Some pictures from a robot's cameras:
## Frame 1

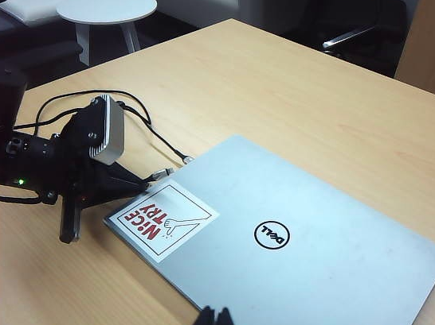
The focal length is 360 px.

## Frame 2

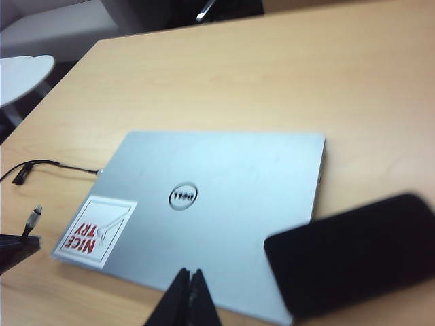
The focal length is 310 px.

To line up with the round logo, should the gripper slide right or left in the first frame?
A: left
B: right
B
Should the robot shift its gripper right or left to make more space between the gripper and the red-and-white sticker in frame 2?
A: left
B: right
B
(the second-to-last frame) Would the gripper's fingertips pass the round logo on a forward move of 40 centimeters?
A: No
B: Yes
B
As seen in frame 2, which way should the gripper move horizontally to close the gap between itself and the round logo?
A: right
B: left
B
